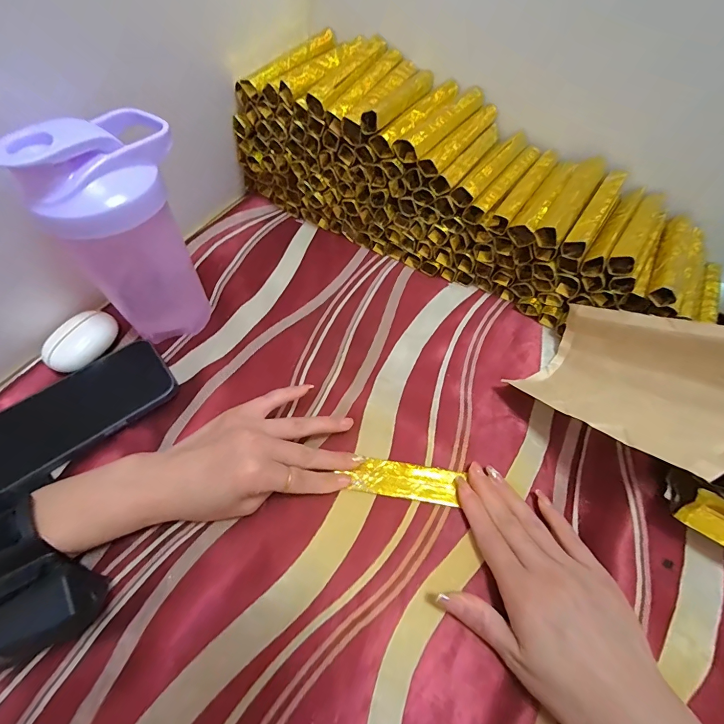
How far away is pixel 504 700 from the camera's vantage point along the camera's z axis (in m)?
0.23

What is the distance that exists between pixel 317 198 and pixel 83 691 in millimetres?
441

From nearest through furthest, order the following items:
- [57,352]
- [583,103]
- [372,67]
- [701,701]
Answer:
[701,701], [57,352], [372,67], [583,103]

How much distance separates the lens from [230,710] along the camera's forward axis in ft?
0.75

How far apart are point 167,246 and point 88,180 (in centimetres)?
9.6

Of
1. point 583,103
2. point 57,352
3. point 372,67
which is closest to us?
point 57,352

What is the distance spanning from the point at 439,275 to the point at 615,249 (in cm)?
16.3

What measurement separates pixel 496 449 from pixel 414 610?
0.439 feet

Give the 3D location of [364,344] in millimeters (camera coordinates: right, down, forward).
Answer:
(2, -18, 372)

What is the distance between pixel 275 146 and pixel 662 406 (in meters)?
0.44

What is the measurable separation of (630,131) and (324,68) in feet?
1.19

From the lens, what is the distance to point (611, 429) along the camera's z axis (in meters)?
0.26

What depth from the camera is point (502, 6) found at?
1.424ft

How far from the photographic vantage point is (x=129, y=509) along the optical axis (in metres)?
0.25

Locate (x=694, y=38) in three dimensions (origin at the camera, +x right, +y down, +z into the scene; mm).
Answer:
(355, -345, 398)

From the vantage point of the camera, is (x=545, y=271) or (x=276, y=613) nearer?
(x=276, y=613)

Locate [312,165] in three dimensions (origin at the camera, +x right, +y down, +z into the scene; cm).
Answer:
(-5.2, -21.0, 40.5)

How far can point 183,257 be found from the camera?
34.6 cm

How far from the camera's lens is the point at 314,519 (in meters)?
0.28

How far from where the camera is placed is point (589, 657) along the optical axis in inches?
8.34

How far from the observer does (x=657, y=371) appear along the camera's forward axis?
29.5 centimetres

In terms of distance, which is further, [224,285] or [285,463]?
[224,285]
